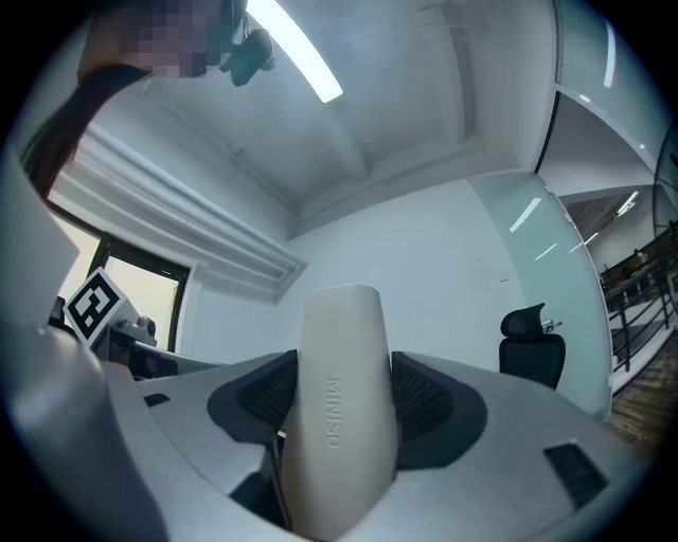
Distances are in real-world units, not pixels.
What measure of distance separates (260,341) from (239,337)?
0.29 m

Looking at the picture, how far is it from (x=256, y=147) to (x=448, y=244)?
2940mm

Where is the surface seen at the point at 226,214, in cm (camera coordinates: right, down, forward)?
(-105.0, -52.7, 124.9)

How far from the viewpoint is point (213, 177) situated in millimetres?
1660

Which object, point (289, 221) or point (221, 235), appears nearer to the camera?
point (221, 235)

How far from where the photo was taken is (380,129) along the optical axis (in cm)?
201.8

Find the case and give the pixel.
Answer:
(339, 350)

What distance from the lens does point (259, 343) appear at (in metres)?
1.83

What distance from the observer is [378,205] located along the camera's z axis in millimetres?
2001

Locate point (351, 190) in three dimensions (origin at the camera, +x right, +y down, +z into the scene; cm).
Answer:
(18.4, -143.2, 263.4)

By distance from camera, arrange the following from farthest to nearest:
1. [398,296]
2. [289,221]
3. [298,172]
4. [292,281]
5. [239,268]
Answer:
1. [289,221]
2. [298,172]
3. [292,281]
4. [239,268]
5. [398,296]

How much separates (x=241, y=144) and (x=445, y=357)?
3556 mm

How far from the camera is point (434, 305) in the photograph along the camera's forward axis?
50.05 inches

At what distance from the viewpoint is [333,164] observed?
2481 millimetres

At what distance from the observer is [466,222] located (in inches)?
53.65

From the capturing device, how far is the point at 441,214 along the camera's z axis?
153.3 centimetres

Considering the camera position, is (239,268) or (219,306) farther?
(239,268)

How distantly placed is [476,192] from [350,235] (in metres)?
1.62
